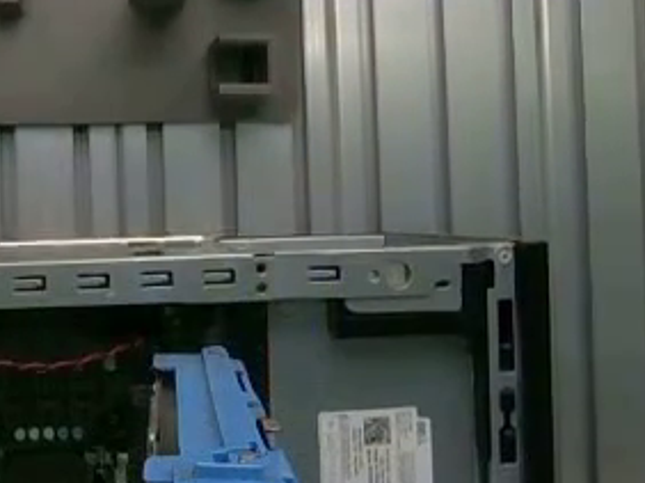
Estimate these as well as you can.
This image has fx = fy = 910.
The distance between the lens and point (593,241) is 542 mm.
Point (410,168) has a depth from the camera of 516 mm.
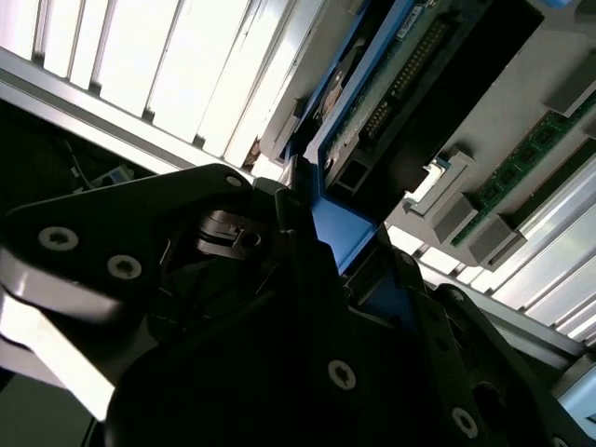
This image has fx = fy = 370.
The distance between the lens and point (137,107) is 263 mm.
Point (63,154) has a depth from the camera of 1184 mm.
